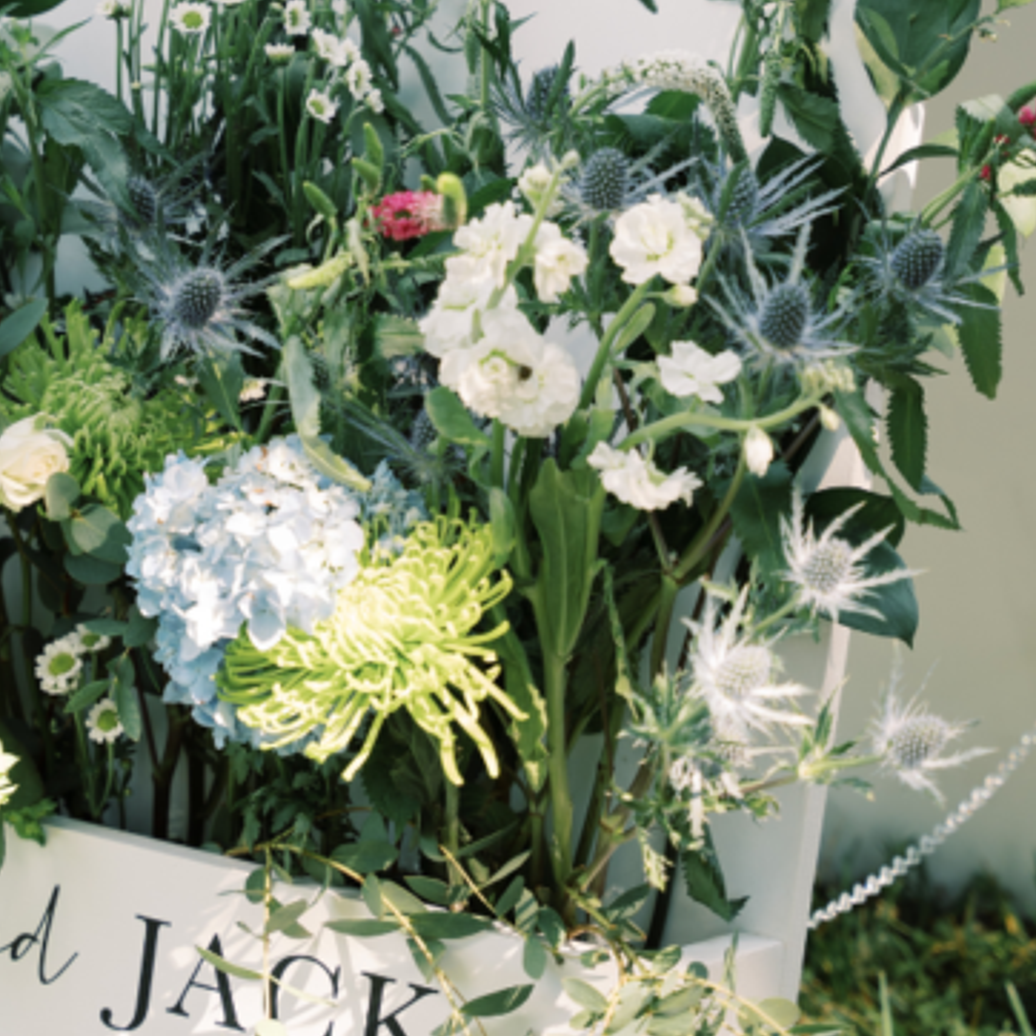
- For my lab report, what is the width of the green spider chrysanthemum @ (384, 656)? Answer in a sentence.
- The span of the green spider chrysanthemum @ (384, 656) from edge to edge is 0.4 ft.
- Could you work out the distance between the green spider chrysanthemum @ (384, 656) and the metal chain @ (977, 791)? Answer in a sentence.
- A straight line from the green spider chrysanthemum @ (384, 656) to the metal chain @ (977, 791) would be 1.4 ft long.
